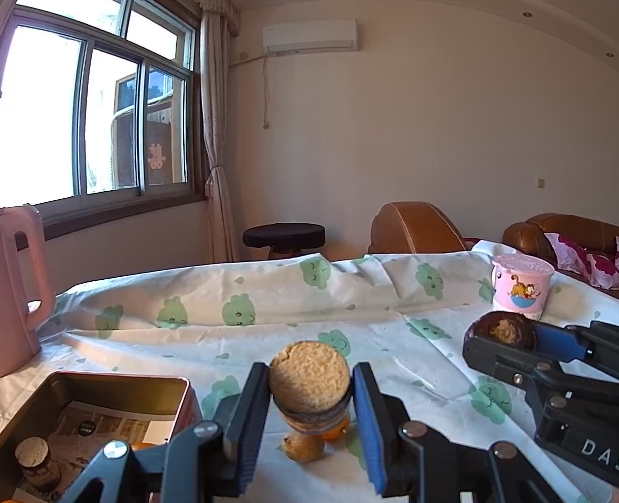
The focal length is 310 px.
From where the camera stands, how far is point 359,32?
7.021ft

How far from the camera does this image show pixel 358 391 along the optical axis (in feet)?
0.32

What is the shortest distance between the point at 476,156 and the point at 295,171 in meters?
1.54

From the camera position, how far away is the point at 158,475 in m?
0.06

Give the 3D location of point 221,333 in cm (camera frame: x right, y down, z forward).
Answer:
(-10.6, 9.7, 34.9)

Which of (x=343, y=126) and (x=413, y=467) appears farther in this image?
(x=343, y=126)

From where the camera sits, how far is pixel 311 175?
8.146 ft

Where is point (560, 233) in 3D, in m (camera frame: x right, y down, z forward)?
(2.085, -0.236, 1.928)

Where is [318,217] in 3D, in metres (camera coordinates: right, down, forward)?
(0.070, -0.280, 2.544)

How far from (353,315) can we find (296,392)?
304 mm

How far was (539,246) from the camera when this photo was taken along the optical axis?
73.95 inches

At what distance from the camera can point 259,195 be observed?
256.4 centimetres

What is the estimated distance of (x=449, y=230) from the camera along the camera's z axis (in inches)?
51.62

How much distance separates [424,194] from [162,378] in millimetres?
2496

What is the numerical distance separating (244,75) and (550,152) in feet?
9.30

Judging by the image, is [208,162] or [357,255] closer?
[208,162]

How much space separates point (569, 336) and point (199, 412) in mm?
252

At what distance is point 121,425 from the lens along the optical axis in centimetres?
18.9

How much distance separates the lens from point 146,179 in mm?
1661

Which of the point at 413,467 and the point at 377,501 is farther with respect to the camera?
the point at 377,501

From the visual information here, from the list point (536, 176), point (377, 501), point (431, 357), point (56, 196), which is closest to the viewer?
point (377, 501)

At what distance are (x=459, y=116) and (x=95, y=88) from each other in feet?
8.50

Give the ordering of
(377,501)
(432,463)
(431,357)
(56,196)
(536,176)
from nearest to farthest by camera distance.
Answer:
(432,463) < (377,501) < (431,357) < (56,196) < (536,176)
